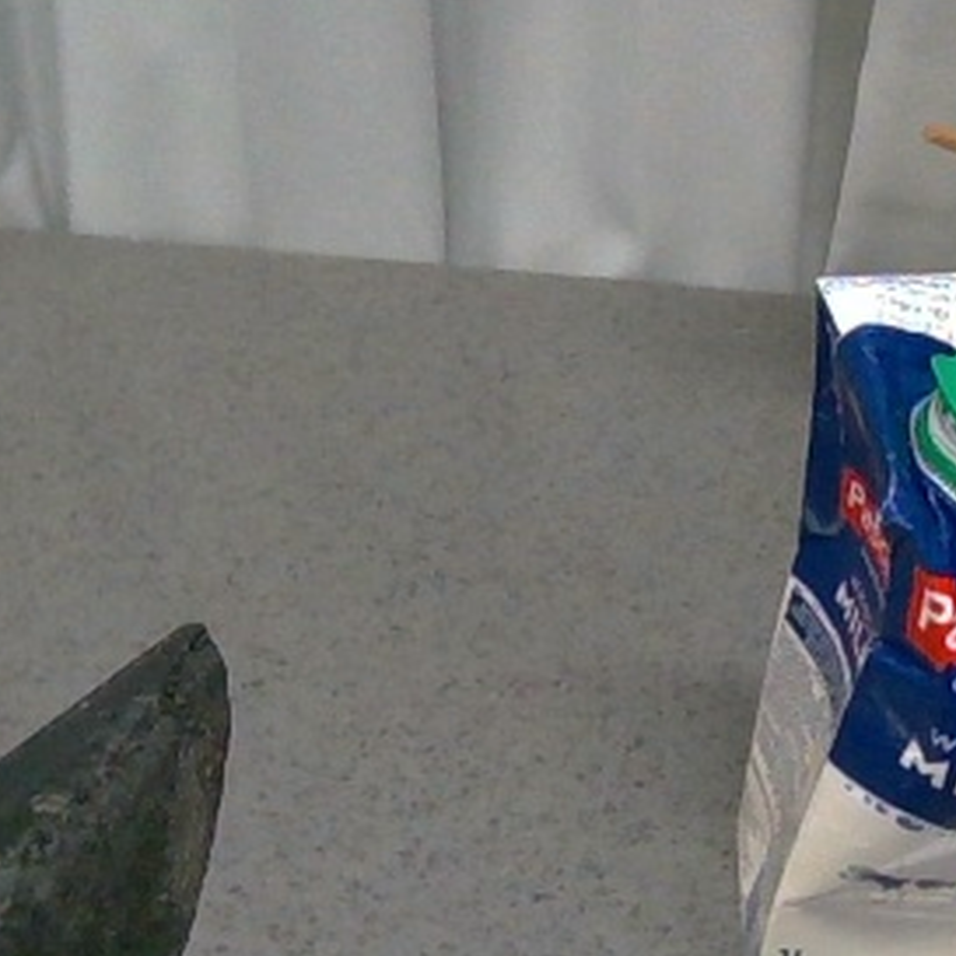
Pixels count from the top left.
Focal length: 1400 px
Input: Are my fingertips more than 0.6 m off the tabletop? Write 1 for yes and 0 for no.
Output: 0
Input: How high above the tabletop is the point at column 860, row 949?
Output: 0.04 m
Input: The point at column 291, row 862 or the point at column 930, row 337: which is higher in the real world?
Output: the point at column 930, row 337
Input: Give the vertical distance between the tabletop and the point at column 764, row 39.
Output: 0.13 m
